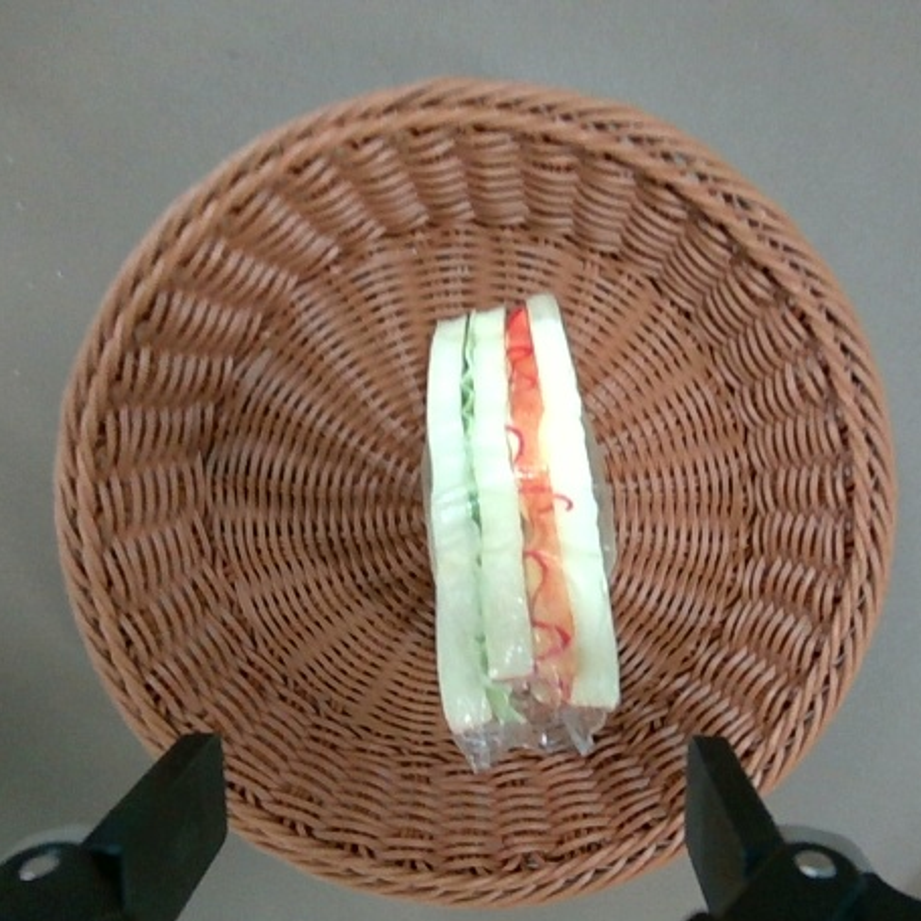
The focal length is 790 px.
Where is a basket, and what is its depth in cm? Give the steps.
Location: (229, 365)
Edge pixels: (130, 722), (821, 262)
Size in pixels = sqrt((821 - 130)**2 + (722 - 262)**2) = 830 px
Physical size ~ 28.9 cm
Depth = focal length * physical size / size in pixels = 790 * 28.9 / 830 = 27.5 cm
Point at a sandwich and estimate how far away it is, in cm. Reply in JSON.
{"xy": [519, 529], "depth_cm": 22.5}
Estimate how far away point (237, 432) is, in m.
0.310
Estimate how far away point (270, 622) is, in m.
0.320
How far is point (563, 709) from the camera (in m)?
0.205
